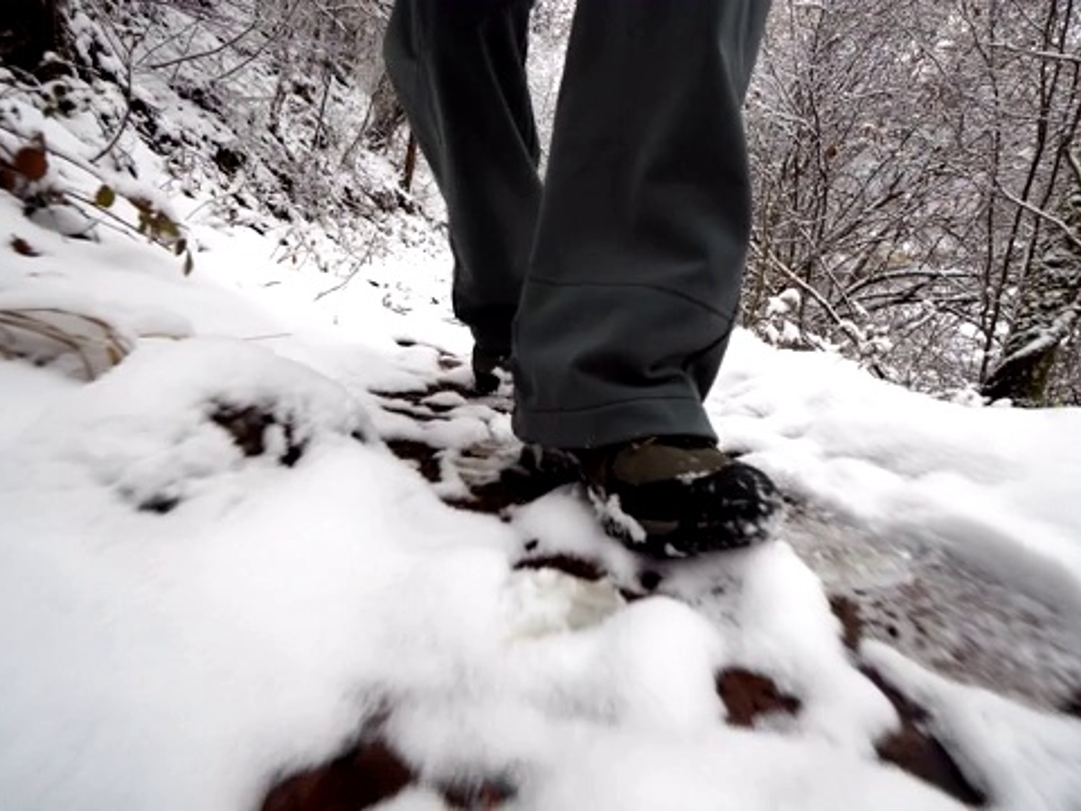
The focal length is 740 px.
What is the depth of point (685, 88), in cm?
64.9
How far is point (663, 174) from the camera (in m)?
0.673
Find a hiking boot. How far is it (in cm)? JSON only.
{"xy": [679, 496], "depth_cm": 61.1}
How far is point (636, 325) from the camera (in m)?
0.665
